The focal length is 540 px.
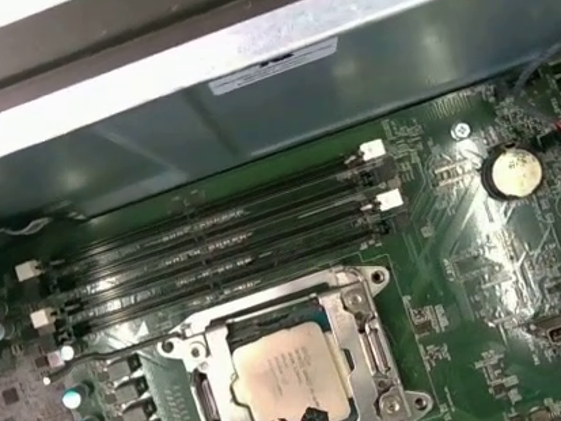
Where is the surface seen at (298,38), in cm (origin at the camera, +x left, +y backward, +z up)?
(-0.3, -8.1, 2.5)

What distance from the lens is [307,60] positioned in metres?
0.127

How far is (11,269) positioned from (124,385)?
72 mm

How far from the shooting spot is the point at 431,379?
0.744 feet

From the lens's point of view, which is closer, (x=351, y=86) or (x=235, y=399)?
(x=351, y=86)

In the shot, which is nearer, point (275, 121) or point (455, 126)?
point (275, 121)

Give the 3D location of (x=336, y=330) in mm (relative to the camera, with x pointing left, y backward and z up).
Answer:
(-23, -221, -50)

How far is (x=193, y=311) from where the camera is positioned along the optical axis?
23.0 cm

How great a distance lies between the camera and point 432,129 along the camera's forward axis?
0.232m

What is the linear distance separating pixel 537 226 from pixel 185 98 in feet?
0.560

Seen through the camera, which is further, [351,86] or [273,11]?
[351,86]

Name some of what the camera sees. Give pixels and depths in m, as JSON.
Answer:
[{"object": "case wall", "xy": [303, 93], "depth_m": 0.157}]

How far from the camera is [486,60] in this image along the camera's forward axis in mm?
200

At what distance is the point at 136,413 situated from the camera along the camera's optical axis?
22.2 centimetres

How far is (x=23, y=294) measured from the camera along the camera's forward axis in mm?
218

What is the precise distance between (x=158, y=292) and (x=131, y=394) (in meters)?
0.045

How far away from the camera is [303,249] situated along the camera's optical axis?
0.748 ft

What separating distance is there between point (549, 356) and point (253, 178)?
0.145 metres
